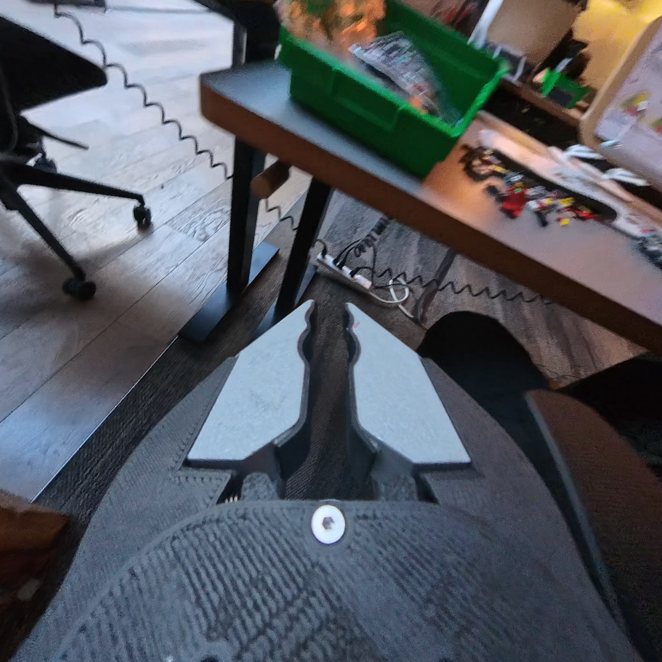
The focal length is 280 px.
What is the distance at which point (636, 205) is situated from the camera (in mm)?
740

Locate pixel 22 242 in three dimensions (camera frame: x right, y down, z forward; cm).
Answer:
(-95.0, -27.3, 85.5)

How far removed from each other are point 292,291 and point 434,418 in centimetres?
86.0

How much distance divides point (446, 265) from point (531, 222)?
4.390ft

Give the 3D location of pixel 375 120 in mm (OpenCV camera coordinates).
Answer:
(47, -218, 287)

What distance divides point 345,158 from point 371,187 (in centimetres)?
3.7

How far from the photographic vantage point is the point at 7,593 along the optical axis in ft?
1.387

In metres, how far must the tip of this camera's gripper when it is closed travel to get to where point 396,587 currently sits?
0.123

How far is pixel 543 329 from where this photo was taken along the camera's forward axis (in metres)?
1.574

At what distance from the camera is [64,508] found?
0.558 m

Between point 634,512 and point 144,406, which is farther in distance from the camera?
point 144,406

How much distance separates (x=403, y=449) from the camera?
6.6 centimetres

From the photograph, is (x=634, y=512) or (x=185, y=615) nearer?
(x=185, y=615)

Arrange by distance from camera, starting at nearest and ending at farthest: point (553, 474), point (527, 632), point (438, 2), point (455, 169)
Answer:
1. point (527, 632)
2. point (553, 474)
3. point (455, 169)
4. point (438, 2)

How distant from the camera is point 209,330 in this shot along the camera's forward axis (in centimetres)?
84.9

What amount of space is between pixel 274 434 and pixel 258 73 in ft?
1.403

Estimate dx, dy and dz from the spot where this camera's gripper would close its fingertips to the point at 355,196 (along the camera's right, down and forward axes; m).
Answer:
(0.027, -0.130, 0.148)

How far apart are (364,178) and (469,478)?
293 mm

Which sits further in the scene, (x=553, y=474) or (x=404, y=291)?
(x=404, y=291)

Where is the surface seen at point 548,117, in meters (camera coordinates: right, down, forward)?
(1.234, -1.208, 1.574)

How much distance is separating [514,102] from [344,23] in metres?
1.914

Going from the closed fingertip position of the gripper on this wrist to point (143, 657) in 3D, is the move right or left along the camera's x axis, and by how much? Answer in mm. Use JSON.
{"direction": "left", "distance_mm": 25}

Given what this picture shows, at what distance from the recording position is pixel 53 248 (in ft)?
2.451

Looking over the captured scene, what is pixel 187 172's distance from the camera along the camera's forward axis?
131.0 cm

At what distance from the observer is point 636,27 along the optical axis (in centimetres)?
373.5

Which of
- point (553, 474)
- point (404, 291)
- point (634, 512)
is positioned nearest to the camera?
point (634, 512)

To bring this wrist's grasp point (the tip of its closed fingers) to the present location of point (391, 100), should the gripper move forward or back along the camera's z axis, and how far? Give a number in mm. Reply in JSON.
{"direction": "forward", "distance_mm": 118}
